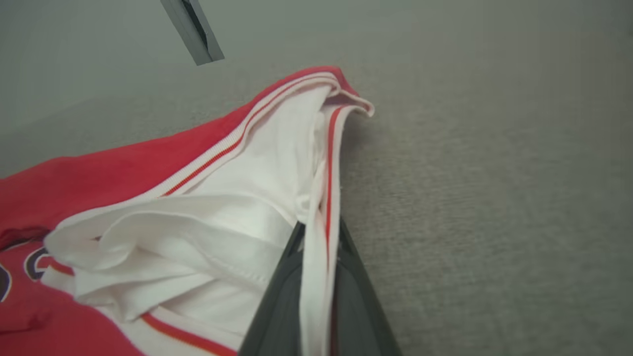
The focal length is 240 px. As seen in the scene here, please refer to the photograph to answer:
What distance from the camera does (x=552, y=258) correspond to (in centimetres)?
8.3

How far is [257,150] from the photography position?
0.136m

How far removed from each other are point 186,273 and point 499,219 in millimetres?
132

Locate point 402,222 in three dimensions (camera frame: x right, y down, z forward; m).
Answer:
(0.036, 0.010, 0.102)

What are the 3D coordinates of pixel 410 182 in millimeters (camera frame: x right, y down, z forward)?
(44, -7, 113)

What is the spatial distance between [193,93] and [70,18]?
1.846ft

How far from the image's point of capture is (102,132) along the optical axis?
8.76 inches

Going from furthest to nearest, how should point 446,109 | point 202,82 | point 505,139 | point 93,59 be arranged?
point 93,59
point 202,82
point 446,109
point 505,139

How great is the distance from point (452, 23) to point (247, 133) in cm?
22.6

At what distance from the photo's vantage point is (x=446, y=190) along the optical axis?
107 mm

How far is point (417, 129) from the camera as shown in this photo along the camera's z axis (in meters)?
0.134

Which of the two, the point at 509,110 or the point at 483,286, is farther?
the point at 509,110

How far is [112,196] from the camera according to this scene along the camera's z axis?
145mm

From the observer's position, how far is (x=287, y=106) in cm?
13.3

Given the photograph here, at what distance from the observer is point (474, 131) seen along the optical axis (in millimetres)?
126

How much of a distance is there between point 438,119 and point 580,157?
0.065m

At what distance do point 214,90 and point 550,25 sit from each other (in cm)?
30.0

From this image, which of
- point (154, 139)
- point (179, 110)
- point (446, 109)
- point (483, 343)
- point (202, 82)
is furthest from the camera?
point (202, 82)

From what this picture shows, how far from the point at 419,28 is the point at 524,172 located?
0.194m

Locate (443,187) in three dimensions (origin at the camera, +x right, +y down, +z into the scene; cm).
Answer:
(5.7, -0.5, 10.9)

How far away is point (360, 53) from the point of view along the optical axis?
21.5 centimetres

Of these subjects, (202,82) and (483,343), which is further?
(202,82)

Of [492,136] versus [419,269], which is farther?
[492,136]
